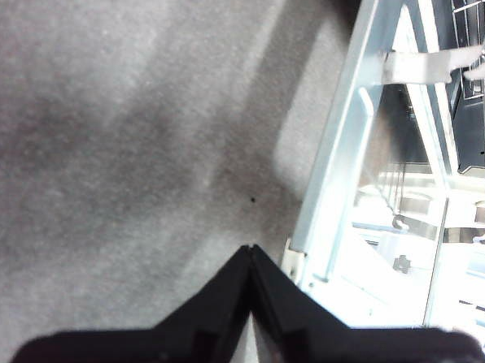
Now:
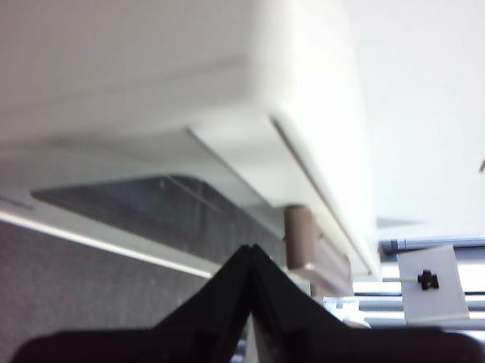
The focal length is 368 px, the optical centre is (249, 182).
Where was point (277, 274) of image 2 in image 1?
on the gripper
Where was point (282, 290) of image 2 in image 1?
on the gripper
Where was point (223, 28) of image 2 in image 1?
out of view
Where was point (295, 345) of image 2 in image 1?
on the gripper
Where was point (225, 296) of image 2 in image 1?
on the gripper
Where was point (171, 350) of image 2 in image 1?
on the gripper
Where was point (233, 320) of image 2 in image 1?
on the gripper
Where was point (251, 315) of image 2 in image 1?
on the gripper
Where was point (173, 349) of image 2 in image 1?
on the gripper
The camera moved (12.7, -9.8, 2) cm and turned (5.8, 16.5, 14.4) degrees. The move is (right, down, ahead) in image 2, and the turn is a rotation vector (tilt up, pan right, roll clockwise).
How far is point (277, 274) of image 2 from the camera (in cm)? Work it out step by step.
Same point in image 1: it moves with the camera, so can't triangulate
Depth ≈ 10.5 cm
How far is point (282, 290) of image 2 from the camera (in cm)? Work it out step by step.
Same point in image 1: it moves with the camera, so can't triangulate
Depth ≈ 9.5 cm
